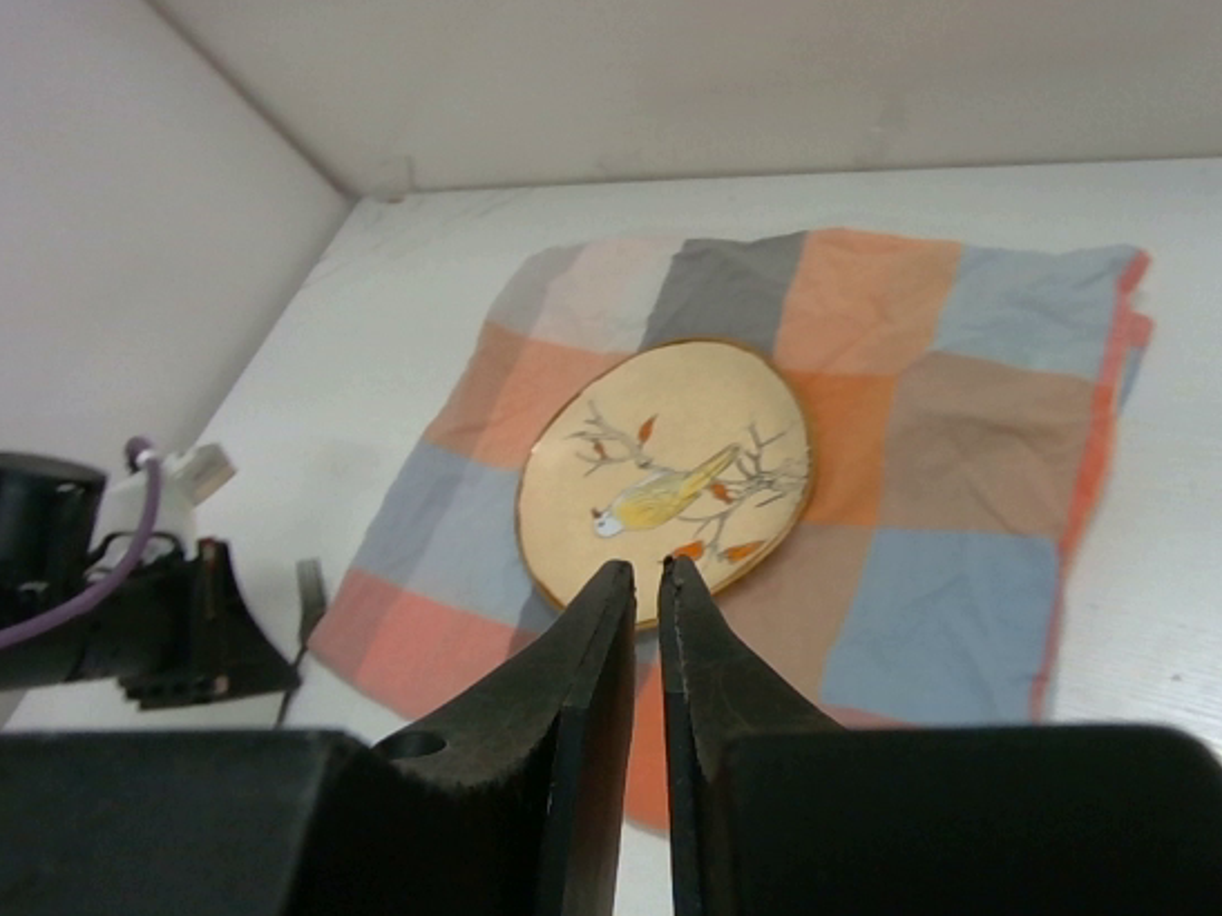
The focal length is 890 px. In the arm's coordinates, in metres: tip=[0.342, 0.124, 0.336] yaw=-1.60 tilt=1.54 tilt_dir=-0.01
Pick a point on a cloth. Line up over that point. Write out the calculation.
Cloth: pixel (955, 369)
Spot straight below the gripper: (960, 914)
Error right in the picture ≈ 0.053 m
Error up in the picture ≈ 0.259 m
Picture right, in the arm's axes = (cos(yaw), sin(yaw)) = (cos(-1.60), sin(-1.60)) = (-0.029, -1.000)
Picture up, in the arm's axes = (-sin(yaw), cos(yaw)) = (1.000, -0.029)
Move = error right · picture right + error up · picture up = 0.053 · (-0.029, -1.000) + 0.259 · (1.000, -0.029) = (0.257, -0.061) m
Target = tip + move = (0.342, 0.124) + (0.257, -0.061) = (0.599, 0.063) m
Distance to move = √(0.257² + (-0.061)²) = 0.264 m
Lined up already (within 0.02 m)? 0.264 ≥ 0.02, so no
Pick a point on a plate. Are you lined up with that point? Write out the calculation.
Plate: pixel (682, 454)
Spot straight below the gripper: (960, 914)
Error right in the picture ≈ -0.117 m
Error up in the picture ≈ 0.267 m
Picture right, in the arm's axes = (cos(yaw), sin(yaw)) = (cos(-1.60), sin(-1.60)) = (-0.029, -1.000)
Picture up, in the arm's axes = (-sin(yaw), cos(yaw)) = (1.000, -0.029)
Move = error right · picture right + error up · picture up = -0.117 · (-0.029, -1.000) + 0.267 · (1.000, -0.029) = (0.270, 0.109) m
Target = tip + move = (0.342, 0.124) + (0.270, 0.109) = (0.612, 0.233) m
Distance to move = √(0.270² + 0.109²) = 0.291 m
Lined up (within 0.02 m)? 0.291 ≥ 0.02, so no
